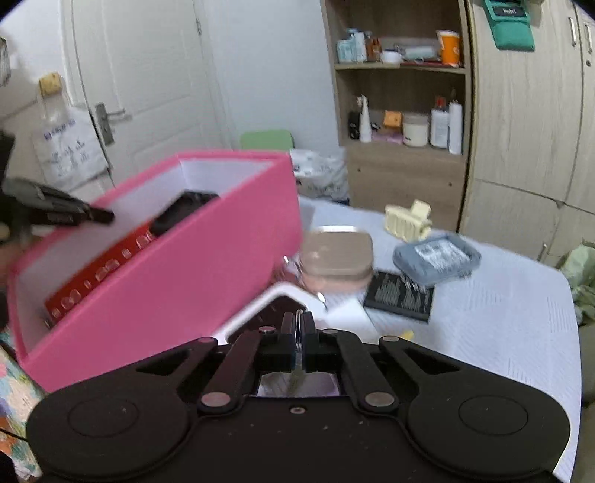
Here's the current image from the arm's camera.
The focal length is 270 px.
Prompt: How far is pixel (380, 197) from where the picture was taken?
1. 201.3cm
2. 104.3cm
Response: 2

Prompt: Which is closer to where the photo was taken from, pixel (353, 300) or pixel (293, 291)?
1. pixel (293, 291)
2. pixel (353, 300)
Response: 2

Prompt: From the camera, how far is pixel (113, 164)?
1. 144.9cm
2. 100.4cm
Response: 2

